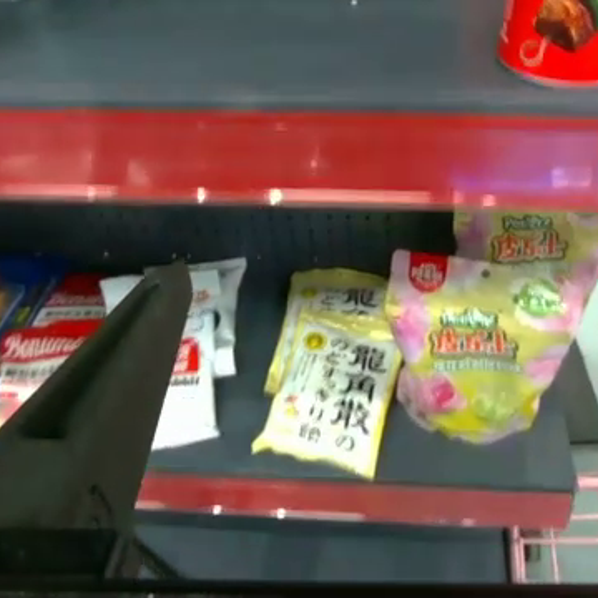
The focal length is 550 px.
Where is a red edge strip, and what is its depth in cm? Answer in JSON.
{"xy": [293, 158], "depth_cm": 25.1}
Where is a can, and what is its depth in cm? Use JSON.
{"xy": [573, 40], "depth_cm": 23.3}
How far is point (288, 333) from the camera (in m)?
0.66
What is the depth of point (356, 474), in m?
0.56
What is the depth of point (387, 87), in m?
0.25
